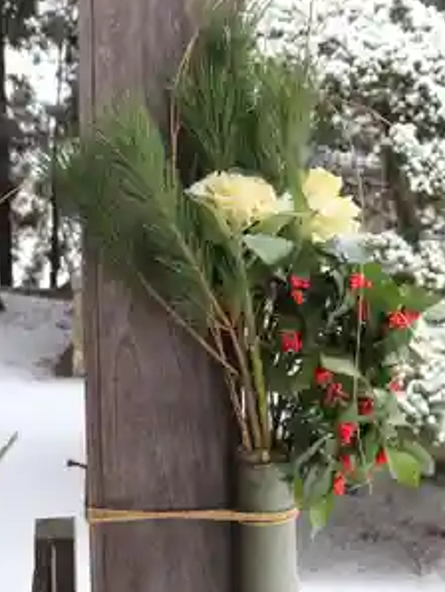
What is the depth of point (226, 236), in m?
0.570
